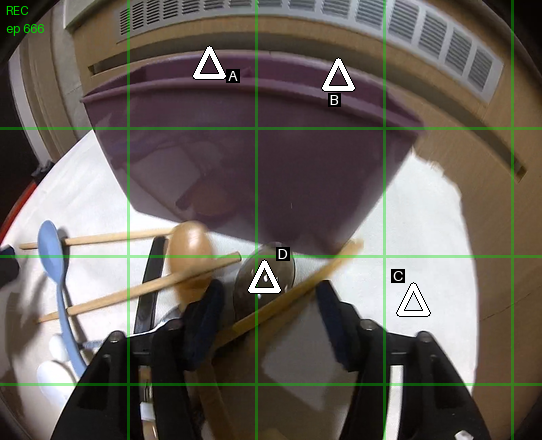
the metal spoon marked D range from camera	11.7 cm
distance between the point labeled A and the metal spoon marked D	15.1 cm
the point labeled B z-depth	10.0 cm
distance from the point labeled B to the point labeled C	16.9 cm
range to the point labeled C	12.7 cm
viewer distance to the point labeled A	10.9 cm
